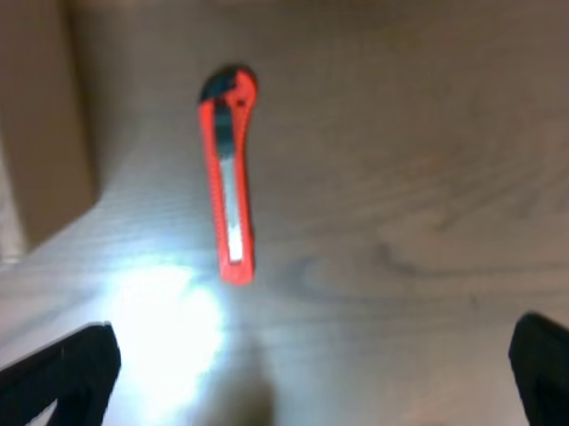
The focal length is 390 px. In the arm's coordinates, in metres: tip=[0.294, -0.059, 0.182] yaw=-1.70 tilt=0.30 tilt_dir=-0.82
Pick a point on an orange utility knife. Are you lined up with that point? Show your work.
Orange utility knife: at (228, 95)
Where the gripper would land: (253, 207)
Offset right in the image ≈ -0.016 m
Offset up in the image ≈ 0.078 m
Image right, in the arm's axes = (cos(yaw), sin(yaw)) = (cos(-1.70), sin(-1.70)) = (-0.129, -0.992)
Image up, in the arm's axes = (-sin(yaw), cos(yaw)) = (0.992, -0.129)
Move = offset right × image right + offset up × image up = -0.016 × (-0.129, -0.992) + 0.078 × (0.992, -0.129) = (0.079, 0.006) m
Goal = tip + move = (0.294, -0.059) + (0.079, 0.006) = (0.373, -0.053) m
Length of the move = √(0.079² + 0.006²) = 0.079 m
Lined up (within 0.02 m)? 0.079 ≥ 0.02, so no
